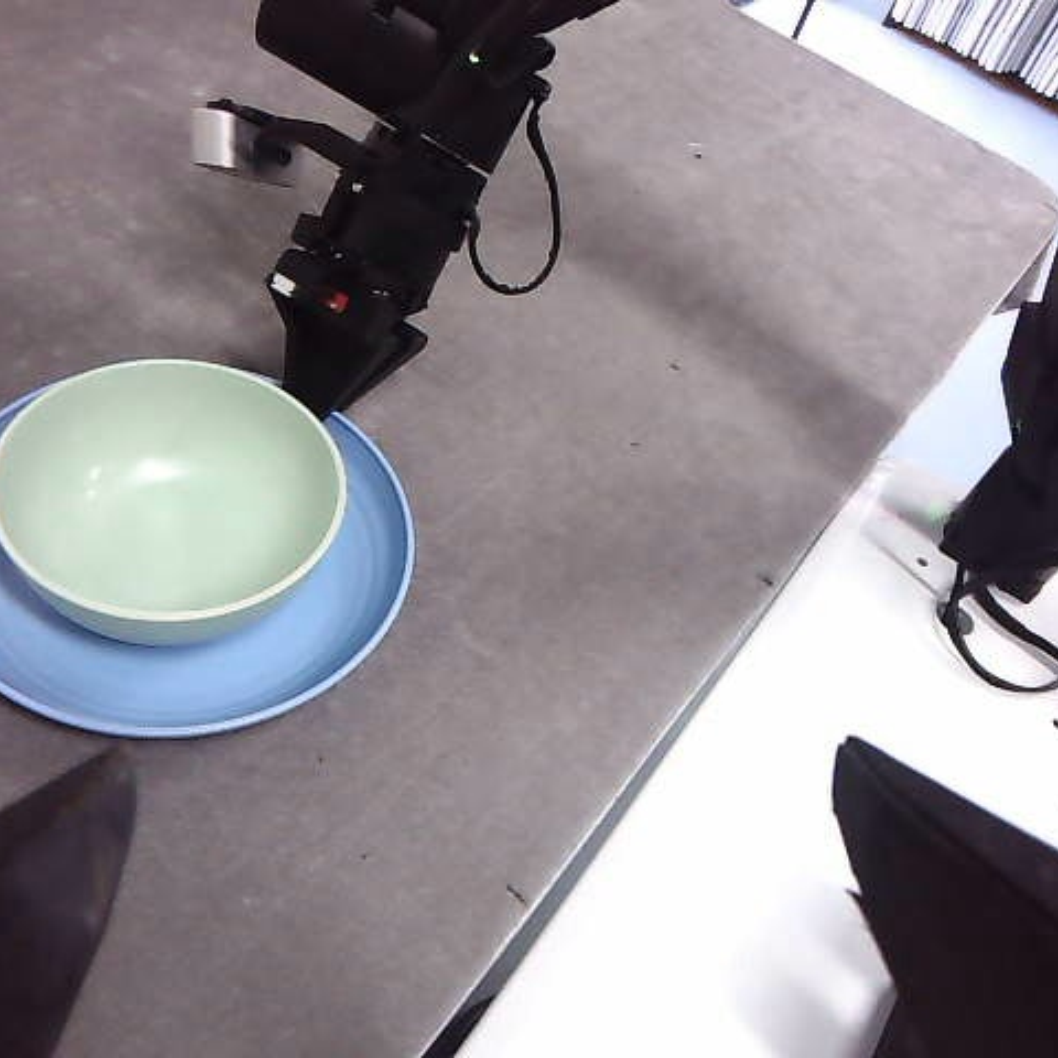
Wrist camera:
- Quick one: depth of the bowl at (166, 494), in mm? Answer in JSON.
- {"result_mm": 461}
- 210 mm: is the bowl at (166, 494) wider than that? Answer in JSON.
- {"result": false}
